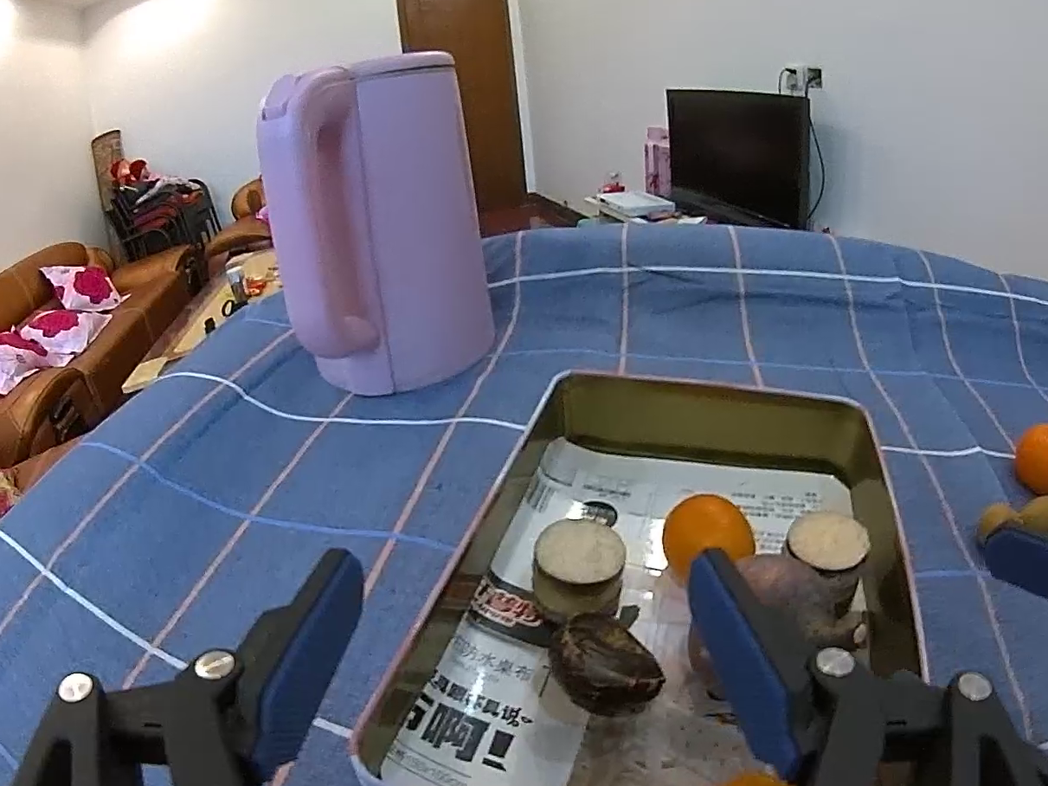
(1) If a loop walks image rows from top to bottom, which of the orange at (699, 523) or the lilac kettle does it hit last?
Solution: The orange.
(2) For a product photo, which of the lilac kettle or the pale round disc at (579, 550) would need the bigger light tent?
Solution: The lilac kettle.
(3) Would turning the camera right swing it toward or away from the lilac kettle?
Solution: Away from.
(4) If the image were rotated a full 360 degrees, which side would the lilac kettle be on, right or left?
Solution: Left.
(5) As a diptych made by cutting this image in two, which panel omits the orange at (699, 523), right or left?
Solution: Left.
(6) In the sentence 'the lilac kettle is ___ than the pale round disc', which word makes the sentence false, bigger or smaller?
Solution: Smaller.
